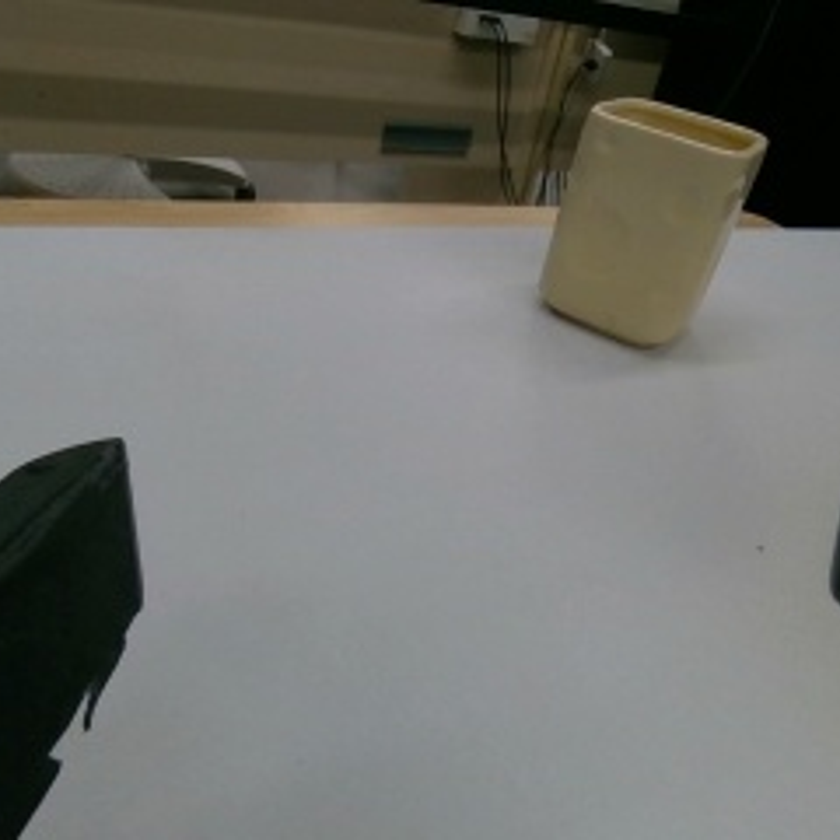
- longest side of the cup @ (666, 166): 13 centimetres
